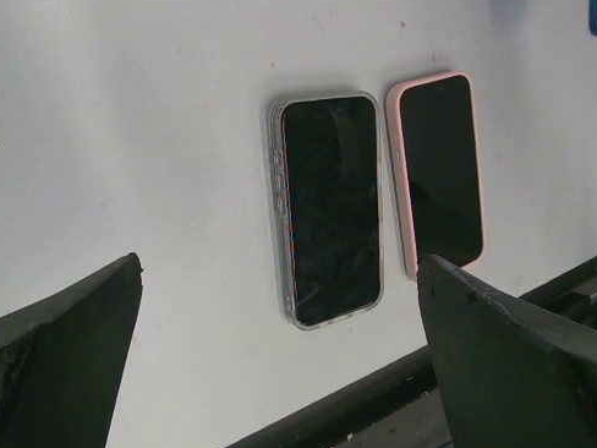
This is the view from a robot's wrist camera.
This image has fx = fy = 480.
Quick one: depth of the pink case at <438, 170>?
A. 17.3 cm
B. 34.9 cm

B

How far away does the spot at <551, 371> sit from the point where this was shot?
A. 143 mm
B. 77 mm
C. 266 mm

B

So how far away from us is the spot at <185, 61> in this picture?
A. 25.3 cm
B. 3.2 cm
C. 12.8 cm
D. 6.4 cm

A

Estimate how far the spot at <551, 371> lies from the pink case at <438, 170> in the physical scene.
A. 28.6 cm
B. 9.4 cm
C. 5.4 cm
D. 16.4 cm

A

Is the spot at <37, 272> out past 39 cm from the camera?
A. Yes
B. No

B

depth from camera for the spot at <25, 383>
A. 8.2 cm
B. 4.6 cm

A

